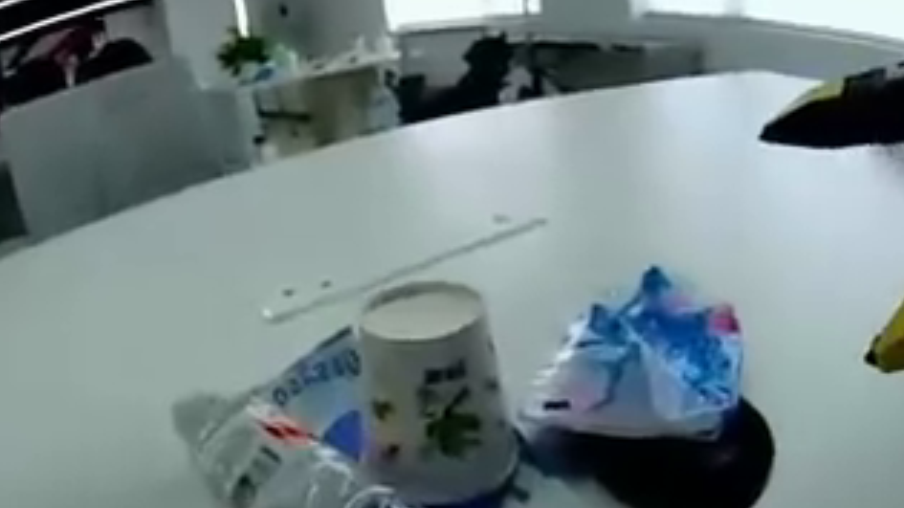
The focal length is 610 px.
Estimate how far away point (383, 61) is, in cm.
311.0
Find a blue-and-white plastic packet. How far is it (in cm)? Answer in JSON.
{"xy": [647, 363], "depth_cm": 24.9}
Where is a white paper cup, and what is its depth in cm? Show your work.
Pixel: (437, 420)
Edge pixels: (432, 281), (444, 502)
Apparent span = √((444 − 432)² + (502 − 281)²) = 221 px
Real span ≈ 9.6 cm
Distance = focal length × real span / apparent span = 610 × 9.6 / 221 = 26.5 cm
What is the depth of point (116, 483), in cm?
31.7
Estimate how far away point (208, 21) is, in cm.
472.1
